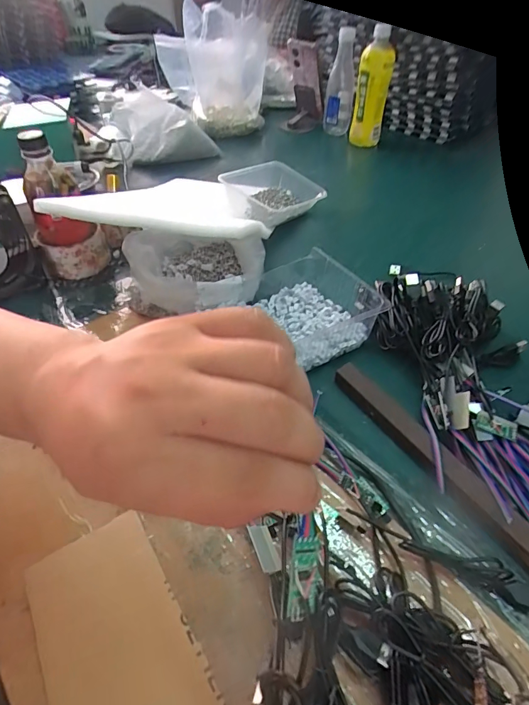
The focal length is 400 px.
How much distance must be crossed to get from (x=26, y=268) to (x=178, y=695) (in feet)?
1.597

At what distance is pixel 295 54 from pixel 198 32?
209 millimetres

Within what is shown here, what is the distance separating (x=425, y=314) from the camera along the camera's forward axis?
16.23 inches

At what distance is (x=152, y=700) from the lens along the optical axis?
0.789 ft

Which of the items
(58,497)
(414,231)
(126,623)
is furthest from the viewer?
(414,231)

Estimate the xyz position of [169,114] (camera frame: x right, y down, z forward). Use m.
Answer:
(-0.175, -0.439, 0.737)

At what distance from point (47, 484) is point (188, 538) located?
13.1 cm

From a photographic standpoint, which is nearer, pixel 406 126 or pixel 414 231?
pixel 414 231

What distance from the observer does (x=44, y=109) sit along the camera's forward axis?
0.691 meters

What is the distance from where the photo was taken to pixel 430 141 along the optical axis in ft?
2.795

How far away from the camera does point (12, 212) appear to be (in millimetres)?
466

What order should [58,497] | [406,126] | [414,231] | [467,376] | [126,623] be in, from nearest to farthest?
[126,623] → [58,497] → [467,376] → [414,231] → [406,126]

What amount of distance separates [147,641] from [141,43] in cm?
162.1

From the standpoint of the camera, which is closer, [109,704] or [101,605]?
[109,704]

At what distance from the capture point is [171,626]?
0.264m

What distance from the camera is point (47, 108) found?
2.247 ft

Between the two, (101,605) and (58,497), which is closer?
(101,605)

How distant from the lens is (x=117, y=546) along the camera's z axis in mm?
297

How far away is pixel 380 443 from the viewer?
0.369 meters

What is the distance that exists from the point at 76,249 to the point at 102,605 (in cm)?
39.2

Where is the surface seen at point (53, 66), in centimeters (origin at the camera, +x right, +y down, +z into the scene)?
(-51.1, -69.0, 96.6)

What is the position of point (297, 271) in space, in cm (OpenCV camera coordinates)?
(4.1, -10.1, 49.6)

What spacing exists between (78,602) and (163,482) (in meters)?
0.214
